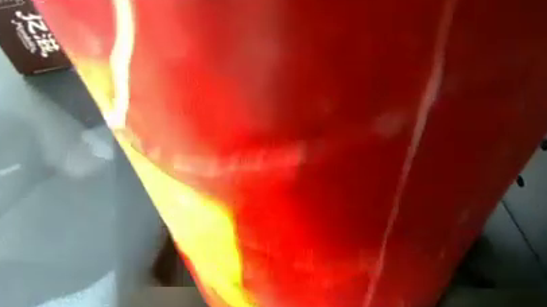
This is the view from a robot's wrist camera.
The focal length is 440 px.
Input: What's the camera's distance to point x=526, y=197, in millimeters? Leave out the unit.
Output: 174
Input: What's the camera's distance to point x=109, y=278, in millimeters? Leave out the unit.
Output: 193
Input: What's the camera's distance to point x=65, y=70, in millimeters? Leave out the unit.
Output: 267
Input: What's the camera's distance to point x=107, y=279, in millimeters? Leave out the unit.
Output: 193
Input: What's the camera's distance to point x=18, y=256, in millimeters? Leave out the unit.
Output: 201
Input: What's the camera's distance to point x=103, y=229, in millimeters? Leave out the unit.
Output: 207
